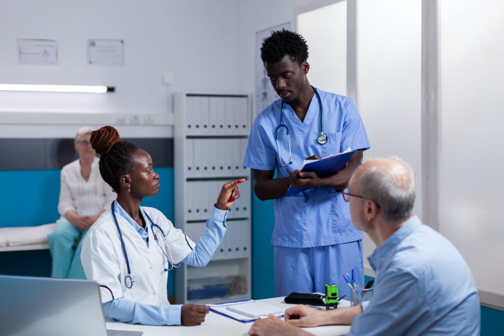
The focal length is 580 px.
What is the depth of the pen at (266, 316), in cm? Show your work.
Opposite edges: (259, 316), (283, 316)
Real span across the line of sight ≈ 7.3 cm
Span in pixels = 283 - 259 = 24 px
Distance = focal length × real span / span in pixels = 580 × 7.3 / 24 = 176.4 cm
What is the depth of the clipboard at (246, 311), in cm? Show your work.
Opposite edges: (218, 314), (282, 307)
Real span across the line of sight ≈ 20.2 cm
Span in pixels = √((282 - 218)² + (314 - 307)²) = 64 px
Distance = focal length × real span / span in pixels = 580 × 20.2 / 64 = 183.1 cm
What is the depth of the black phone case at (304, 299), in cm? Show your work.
Opposite edges: (284, 298), (324, 300)
Real span across the line of sight ≈ 13.2 cm
Span in pixels = √((324 - 284)² + (300 - 298)²) = 40 px
Distance = focal length × real span / span in pixels = 580 × 13.2 / 40 = 191.4 cm
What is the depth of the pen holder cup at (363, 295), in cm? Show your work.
Opposite edges: (350, 293), (373, 293)
Real span across the line of sight ≈ 6.9 cm
Span in pixels = 373 - 350 = 23 px
Distance = focal length × real span / span in pixels = 580 × 6.9 / 23 = 174.0 cm
